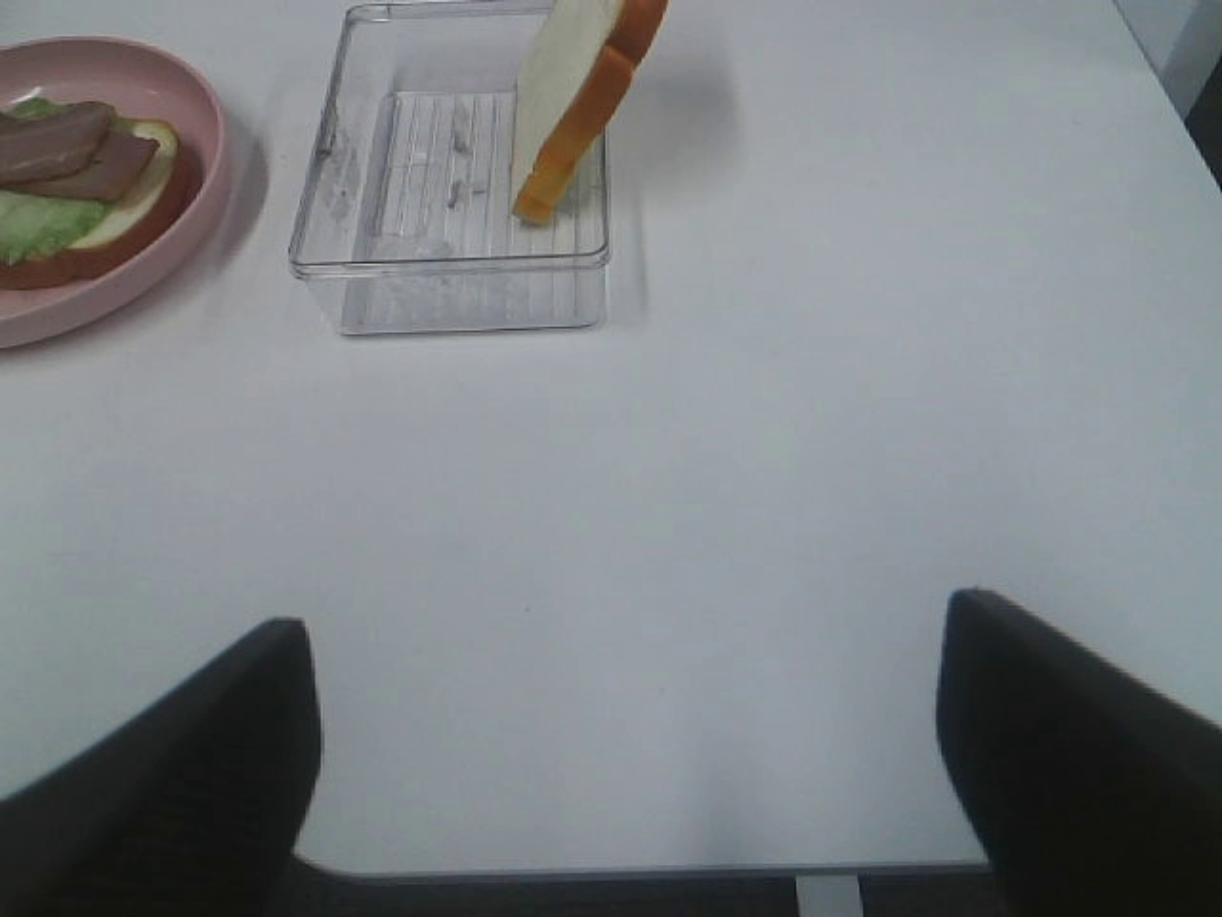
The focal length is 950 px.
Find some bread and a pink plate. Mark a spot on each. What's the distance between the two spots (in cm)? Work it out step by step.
Bread: at (142, 214), depth ≈ 44.5 cm
Pink plate: at (142, 81), depth ≈ 51.3 cm
Difference in the image plane ≈ 9.2 cm
Depth difference = 51.3 − 44.5 = 6.8 cm
Distance = √(difference in the image plane² + depth difference²) = √(9.2² + 6.8²) = 11.4 cm
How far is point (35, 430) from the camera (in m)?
0.408
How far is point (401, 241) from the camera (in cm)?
46.4
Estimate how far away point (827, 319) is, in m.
0.430
